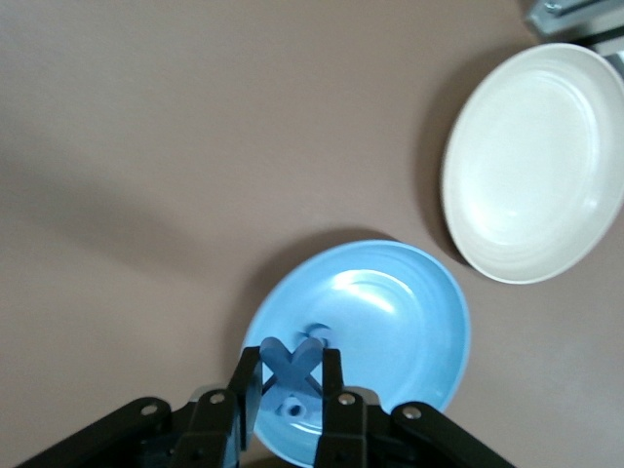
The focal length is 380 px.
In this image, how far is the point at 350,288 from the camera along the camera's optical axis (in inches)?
12.02

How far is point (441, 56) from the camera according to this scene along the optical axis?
295 millimetres

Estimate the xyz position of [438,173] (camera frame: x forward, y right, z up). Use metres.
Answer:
(0.315, 0.103, 0.054)

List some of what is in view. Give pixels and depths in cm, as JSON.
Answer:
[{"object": "blue letter", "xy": [291, 362], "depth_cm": 14.5}]

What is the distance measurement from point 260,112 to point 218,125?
30 mm

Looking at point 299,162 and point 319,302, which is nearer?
point 299,162

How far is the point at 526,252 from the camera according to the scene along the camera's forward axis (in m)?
0.349

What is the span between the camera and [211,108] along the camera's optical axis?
9.91 inches

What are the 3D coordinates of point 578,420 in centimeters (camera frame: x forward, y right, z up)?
(43.7, 30.7, -21.3)

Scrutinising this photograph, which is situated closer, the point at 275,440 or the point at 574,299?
the point at 275,440

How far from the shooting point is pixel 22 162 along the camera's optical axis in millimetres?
226

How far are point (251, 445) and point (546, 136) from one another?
1.203 feet

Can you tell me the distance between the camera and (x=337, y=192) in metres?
0.291

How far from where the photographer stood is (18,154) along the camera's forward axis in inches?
8.82

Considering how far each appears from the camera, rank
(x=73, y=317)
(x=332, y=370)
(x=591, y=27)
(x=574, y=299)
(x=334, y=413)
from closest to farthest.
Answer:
(x=334, y=413), (x=332, y=370), (x=73, y=317), (x=591, y=27), (x=574, y=299)

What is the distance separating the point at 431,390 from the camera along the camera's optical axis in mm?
337

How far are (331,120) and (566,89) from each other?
21.1cm

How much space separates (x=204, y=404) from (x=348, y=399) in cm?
4.4
